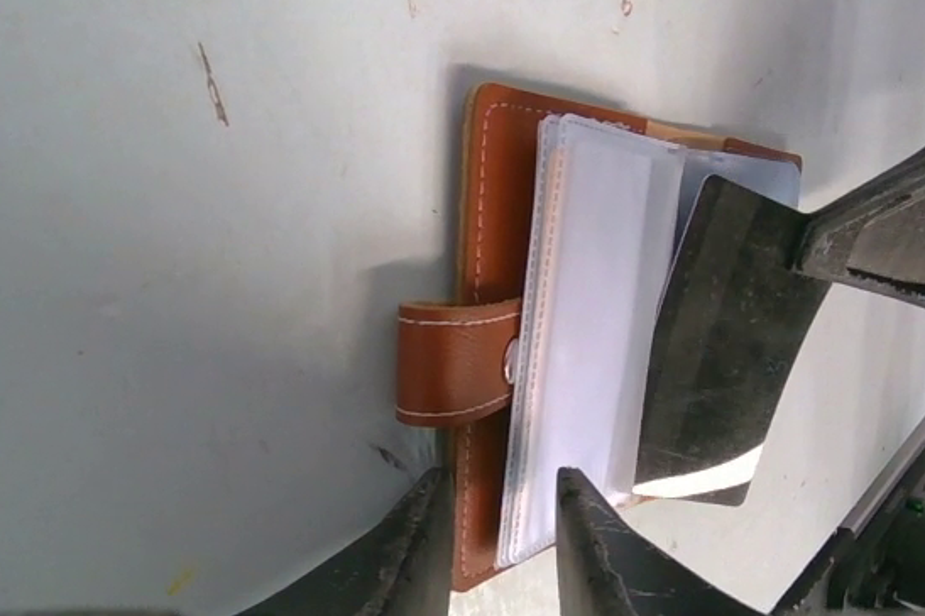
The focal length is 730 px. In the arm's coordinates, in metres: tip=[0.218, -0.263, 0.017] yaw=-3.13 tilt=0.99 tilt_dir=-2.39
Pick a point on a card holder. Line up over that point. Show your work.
Card holder: at (454, 337)
Spot straight below the gripper: (485, 476)
Offset right in the image ≈ -0.013 m
Offset up in the image ≈ 0.032 m
Image right, in the arm's axes = (cos(yaw), sin(yaw)) = (cos(-3.13), sin(-3.13)) = (-1.000, -0.012)
Image up, in the arm's axes = (-sin(yaw), cos(yaw)) = (0.012, -1.000)
Move = offset right × image right + offset up × image up = -0.013 × (-1.000, -0.012) + 0.032 × (0.012, -1.000) = (0.013, -0.032) m
Target = tip + move = (0.218, -0.263) + (0.013, -0.032) = (0.231, -0.295) m
Length of the move = √(0.013² + (-0.032)²) = 0.035 m
Already lined up (within 0.02 m)? 0.035 ≥ 0.02, so no
